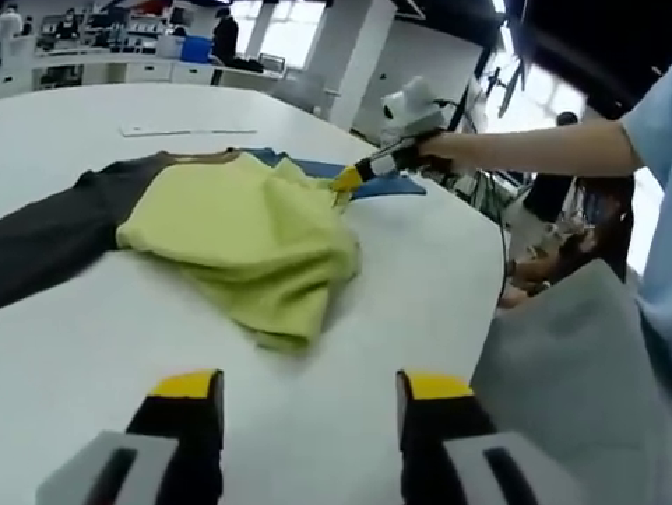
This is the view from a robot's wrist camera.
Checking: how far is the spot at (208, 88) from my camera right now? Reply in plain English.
The distance from the camera to the spot at (208, 88) is 911 millimetres.
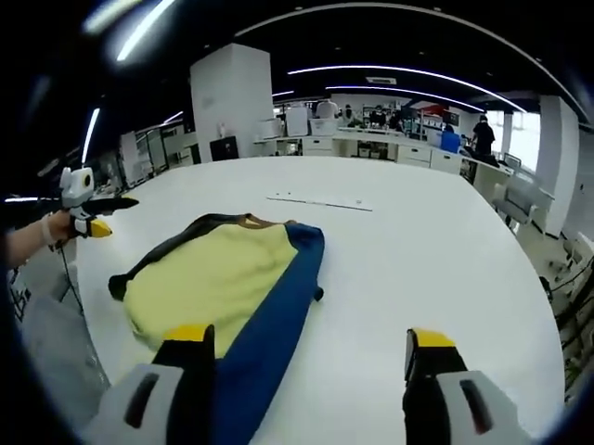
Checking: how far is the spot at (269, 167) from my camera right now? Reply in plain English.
The distance from the camera to the spot at (269, 167) is 863 millimetres.
